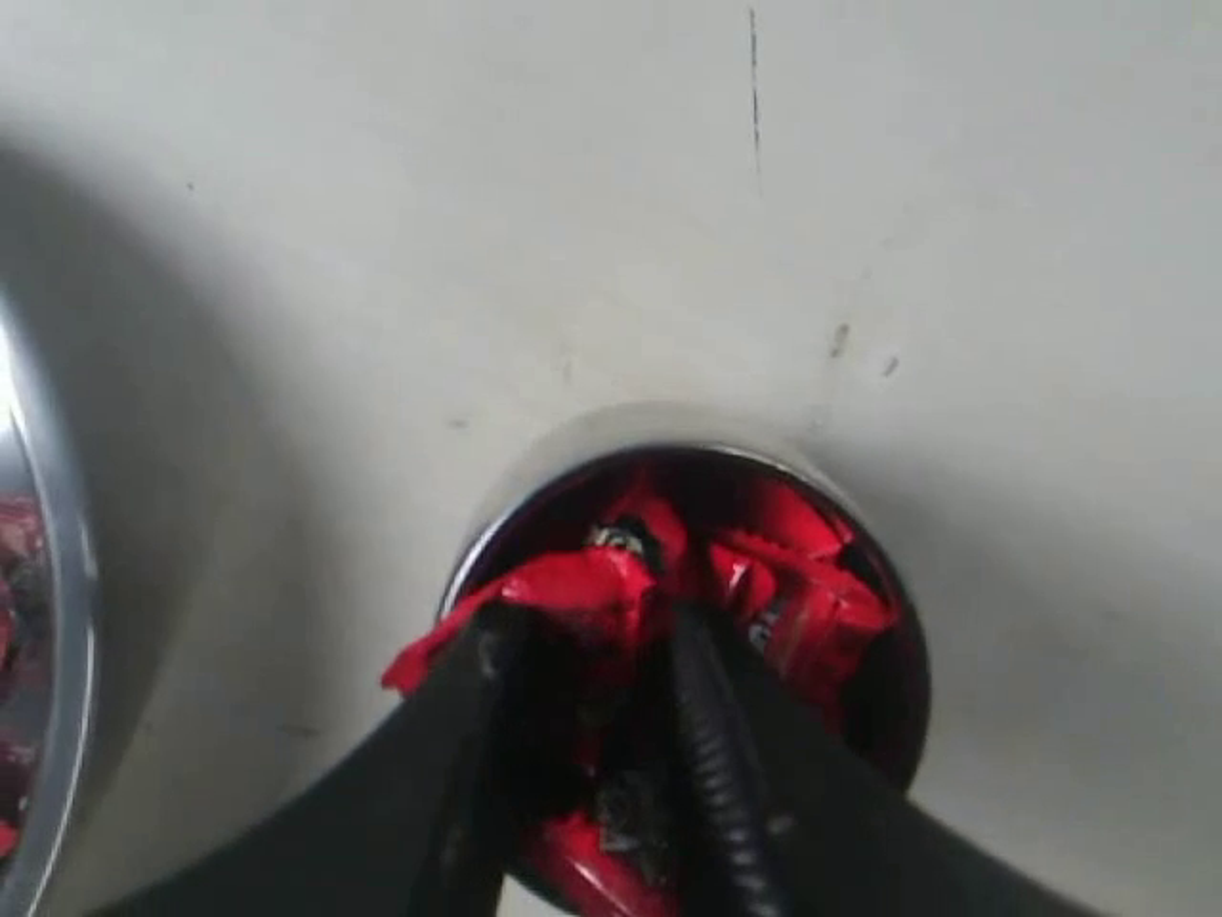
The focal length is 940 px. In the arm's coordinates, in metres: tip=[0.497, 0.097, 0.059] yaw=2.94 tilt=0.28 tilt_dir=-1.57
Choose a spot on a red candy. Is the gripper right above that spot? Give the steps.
Red candy: pixel (583, 583)
Where the gripper would land: (603, 669)
Gap right in the picture ≈ -0.002 m
Gap up in the picture ≈ 0.011 m
Picture right, in the arm's axes = (cos(yaw), sin(yaw)) = (cos(2.94), sin(2.94)) = (-0.980, 0.200)
Picture up, in the arm's axes = (-sin(yaw), cos(yaw)) = (-0.200, -0.980)
Move = gap right × picture right + gap up × picture up = -0.002 × (-0.980, 0.200) + 0.011 × (-0.200, -0.980) = (0.000, -0.011) m
Target = tip + move = (0.497, 0.097) + (0.000, -0.011) = (0.497, 0.086) m
Distance to move = √(0.000² + (-0.011)²) = 0.011 m
Lined up (within 0.02 m)? 0.011 < 0.02, so yes
